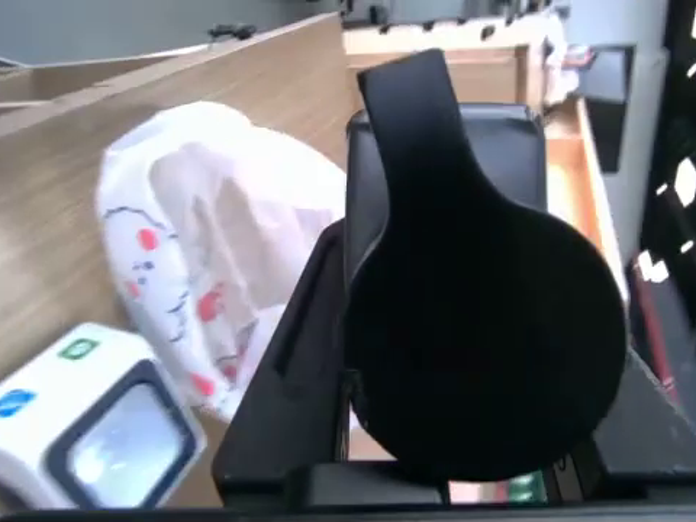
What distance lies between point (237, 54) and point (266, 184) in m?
0.18

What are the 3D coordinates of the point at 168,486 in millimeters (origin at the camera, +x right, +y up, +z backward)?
(-126, -160, -346)

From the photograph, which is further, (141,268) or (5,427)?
(141,268)

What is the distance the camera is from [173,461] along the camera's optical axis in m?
0.35

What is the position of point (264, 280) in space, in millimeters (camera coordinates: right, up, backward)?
(-66, -16, -392)

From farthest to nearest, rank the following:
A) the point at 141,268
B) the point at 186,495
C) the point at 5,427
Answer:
the point at 186,495 → the point at 141,268 → the point at 5,427

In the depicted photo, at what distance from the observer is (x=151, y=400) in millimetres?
332

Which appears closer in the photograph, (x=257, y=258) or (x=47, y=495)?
(x=47, y=495)

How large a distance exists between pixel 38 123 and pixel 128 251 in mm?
93

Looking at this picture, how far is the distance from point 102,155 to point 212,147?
0.07 meters

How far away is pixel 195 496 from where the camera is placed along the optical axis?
1.597ft

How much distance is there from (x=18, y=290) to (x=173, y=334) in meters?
0.10

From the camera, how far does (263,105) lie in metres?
0.53

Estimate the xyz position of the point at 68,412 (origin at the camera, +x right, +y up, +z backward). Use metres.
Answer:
(-0.156, -0.085, -0.279)

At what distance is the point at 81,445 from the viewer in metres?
0.29

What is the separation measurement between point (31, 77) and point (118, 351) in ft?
2.61

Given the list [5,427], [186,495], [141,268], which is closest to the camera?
[5,427]

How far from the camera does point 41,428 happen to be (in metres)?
0.27

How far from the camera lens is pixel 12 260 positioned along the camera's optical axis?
0.996 feet

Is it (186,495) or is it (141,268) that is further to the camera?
(186,495)

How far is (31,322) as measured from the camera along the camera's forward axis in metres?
0.32

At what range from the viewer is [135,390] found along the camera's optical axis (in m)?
0.32

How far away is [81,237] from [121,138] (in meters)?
0.08
